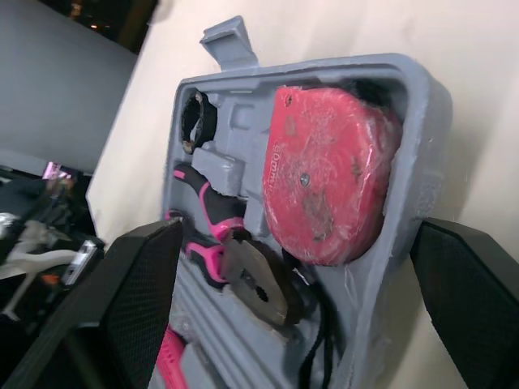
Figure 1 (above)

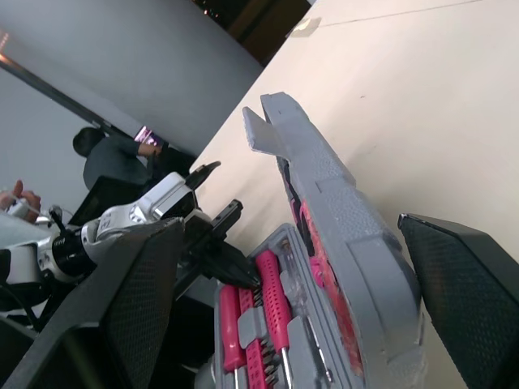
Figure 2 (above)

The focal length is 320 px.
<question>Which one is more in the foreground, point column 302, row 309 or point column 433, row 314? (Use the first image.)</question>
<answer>point column 433, row 314</answer>
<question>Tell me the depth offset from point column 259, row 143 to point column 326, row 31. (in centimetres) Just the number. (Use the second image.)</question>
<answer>41.6</answer>
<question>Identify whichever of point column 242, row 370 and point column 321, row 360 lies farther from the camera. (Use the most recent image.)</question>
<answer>point column 242, row 370</answer>
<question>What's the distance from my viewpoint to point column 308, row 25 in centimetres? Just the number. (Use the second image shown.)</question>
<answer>65.4</answer>
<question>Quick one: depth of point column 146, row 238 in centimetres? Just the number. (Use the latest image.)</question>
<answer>7.4</answer>
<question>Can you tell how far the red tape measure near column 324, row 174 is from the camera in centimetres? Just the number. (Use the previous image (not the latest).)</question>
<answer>9.8</answer>
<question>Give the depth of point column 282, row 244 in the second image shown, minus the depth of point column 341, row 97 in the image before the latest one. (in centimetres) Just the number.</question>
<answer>20.5</answer>
